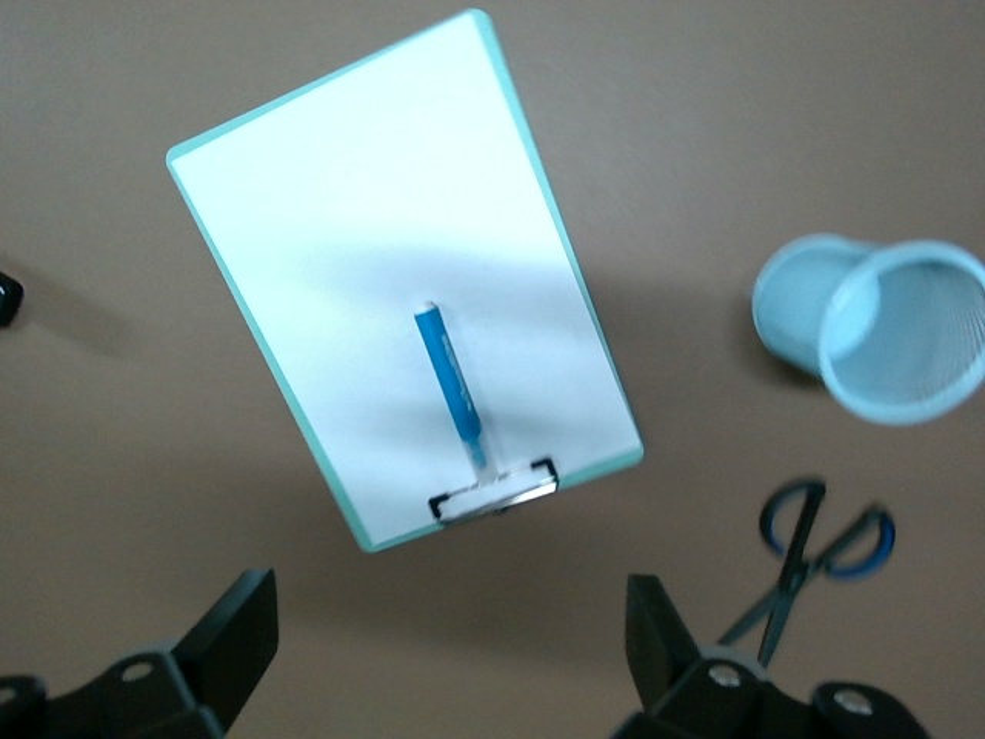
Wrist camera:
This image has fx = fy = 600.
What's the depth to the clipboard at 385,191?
Roughly 38.2 centimetres.
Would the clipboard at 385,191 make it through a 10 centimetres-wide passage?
No.
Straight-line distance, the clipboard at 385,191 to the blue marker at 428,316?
Roughly 8.4 centimetres.
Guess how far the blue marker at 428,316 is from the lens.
Roughly 38.8 centimetres.
